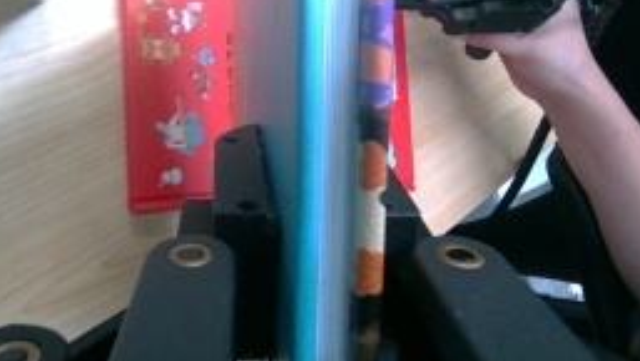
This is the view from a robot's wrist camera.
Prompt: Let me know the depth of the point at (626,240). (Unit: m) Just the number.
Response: 0.483

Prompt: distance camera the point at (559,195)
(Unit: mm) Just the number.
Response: 531

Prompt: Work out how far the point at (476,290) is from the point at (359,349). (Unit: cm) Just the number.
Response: 1.7

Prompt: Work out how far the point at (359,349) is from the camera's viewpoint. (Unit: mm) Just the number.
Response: 74

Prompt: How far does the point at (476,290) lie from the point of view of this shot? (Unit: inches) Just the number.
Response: 2.8

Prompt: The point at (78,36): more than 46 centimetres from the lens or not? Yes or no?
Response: No

